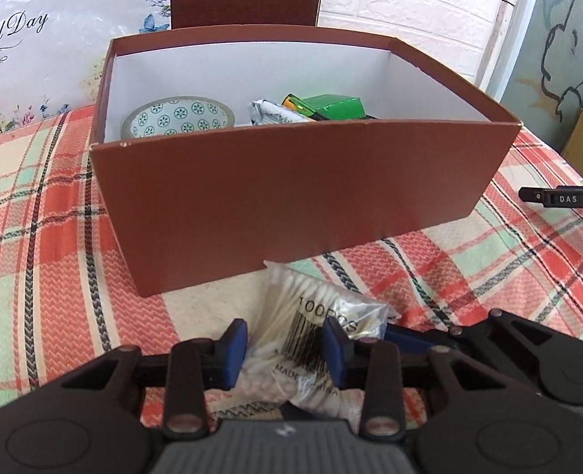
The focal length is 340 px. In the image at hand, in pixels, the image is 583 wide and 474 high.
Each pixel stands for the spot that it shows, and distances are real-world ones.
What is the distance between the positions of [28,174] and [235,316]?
240 millimetres

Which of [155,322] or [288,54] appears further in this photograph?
[288,54]

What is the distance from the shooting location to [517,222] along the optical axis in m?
0.291

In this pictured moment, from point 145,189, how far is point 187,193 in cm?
1.8

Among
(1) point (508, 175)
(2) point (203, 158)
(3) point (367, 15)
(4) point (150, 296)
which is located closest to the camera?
(2) point (203, 158)

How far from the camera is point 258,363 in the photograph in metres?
0.152

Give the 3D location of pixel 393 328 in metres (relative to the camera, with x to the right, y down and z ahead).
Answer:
(0.054, 0.048, 0.166)

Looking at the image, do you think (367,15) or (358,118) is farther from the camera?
(367,15)

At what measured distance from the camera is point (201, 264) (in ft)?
0.588

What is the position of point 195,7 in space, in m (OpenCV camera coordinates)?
(-0.115, -0.284, 0.330)

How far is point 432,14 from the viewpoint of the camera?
19.17 inches

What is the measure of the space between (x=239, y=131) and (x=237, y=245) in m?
0.073

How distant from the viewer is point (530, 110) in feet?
2.633

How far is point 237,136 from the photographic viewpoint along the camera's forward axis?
0.408ft

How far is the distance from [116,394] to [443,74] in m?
0.328

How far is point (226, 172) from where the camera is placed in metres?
0.136

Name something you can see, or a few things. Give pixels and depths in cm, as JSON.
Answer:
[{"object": "patterned tape roll", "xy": [180, 118], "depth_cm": 26.8}, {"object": "brown box", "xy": [292, 194], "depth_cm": 16.4}, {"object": "green packet", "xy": [328, 107], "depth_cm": 28.5}, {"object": "silver packet", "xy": [269, 111], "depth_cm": 21.8}]

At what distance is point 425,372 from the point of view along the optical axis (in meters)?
0.088
